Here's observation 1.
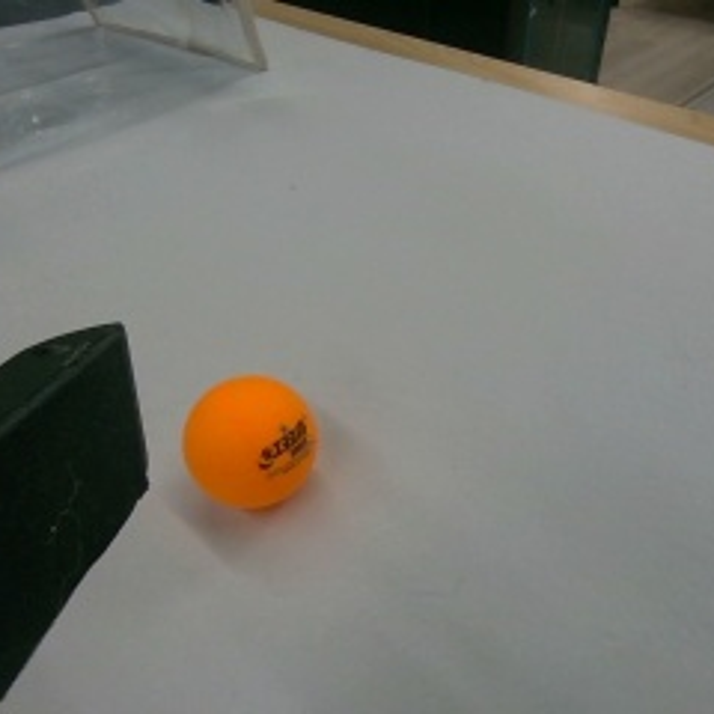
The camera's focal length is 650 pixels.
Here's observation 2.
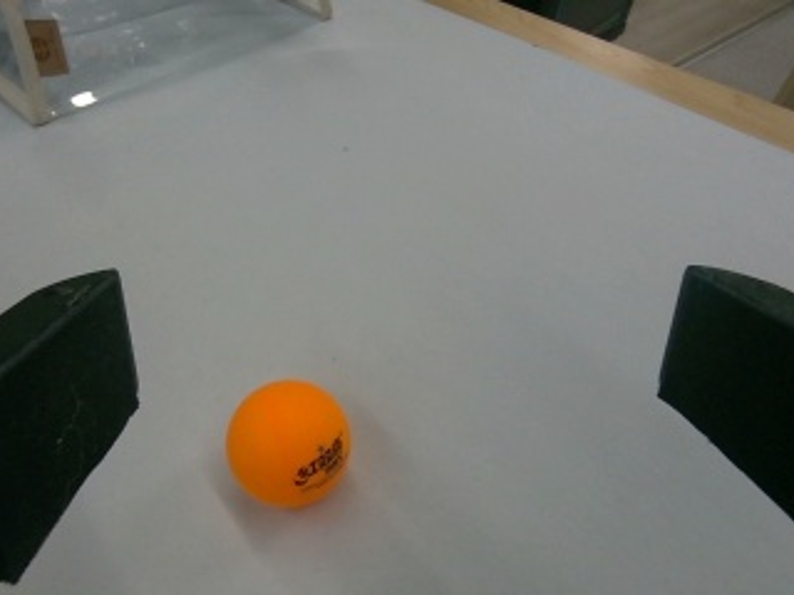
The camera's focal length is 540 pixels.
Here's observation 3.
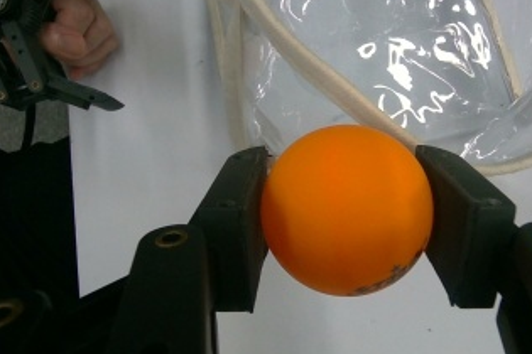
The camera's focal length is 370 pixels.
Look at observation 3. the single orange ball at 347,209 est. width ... 2 inches
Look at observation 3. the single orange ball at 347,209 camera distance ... 3 inches
